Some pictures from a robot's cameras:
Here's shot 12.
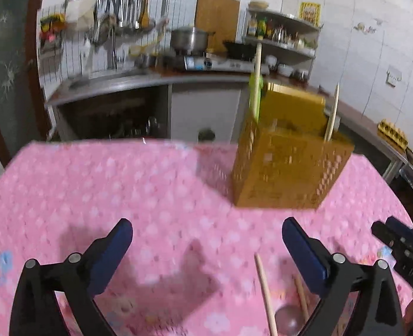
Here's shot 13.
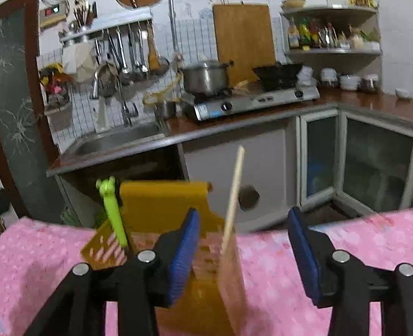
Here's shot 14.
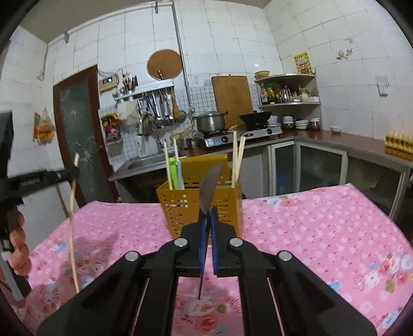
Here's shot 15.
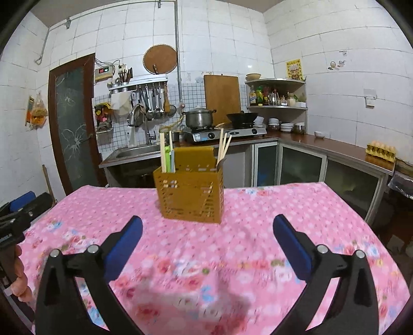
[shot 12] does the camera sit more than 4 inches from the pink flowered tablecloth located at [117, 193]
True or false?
true
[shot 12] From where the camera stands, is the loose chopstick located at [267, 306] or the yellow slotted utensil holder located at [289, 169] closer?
the loose chopstick
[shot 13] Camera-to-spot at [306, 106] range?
42.4 inches
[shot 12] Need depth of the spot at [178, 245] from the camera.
8.0 inches
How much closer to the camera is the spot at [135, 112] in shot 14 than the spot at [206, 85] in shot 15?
11.4 inches
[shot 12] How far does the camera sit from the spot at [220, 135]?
52.9 inches
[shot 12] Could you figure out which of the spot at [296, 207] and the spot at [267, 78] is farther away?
the spot at [267, 78]
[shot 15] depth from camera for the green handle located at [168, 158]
15.8 inches
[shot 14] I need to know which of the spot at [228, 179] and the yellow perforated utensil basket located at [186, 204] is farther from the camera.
the spot at [228, 179]
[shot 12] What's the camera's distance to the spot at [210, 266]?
7.3 inches
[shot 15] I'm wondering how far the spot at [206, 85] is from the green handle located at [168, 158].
57.2 inches
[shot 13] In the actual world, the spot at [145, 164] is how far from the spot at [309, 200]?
39.0 inches
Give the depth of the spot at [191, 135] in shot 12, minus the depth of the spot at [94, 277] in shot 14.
37.6 inches
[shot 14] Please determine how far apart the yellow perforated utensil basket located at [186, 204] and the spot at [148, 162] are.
39.5 inches
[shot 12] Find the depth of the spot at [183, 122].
41.8 inches
